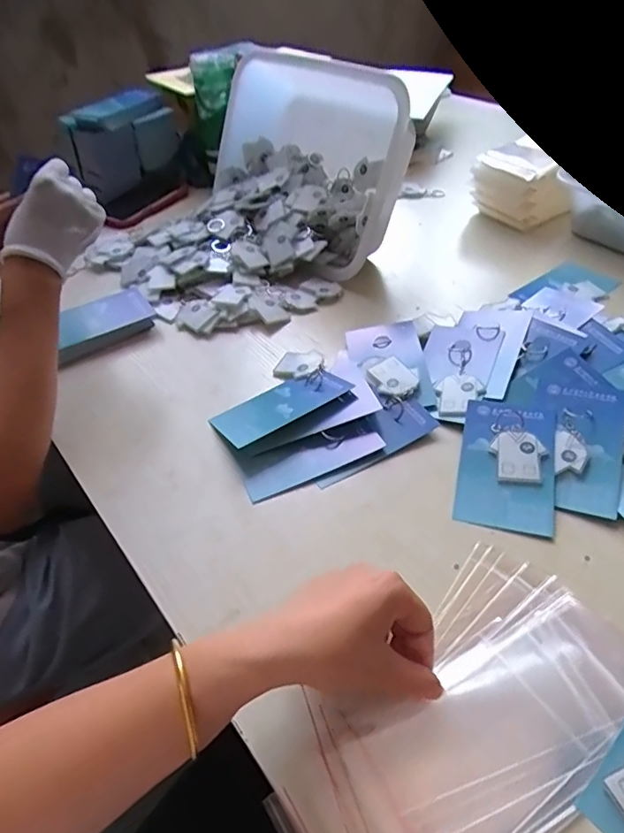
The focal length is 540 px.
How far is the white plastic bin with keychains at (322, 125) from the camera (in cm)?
79.4
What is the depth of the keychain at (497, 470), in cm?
47.9
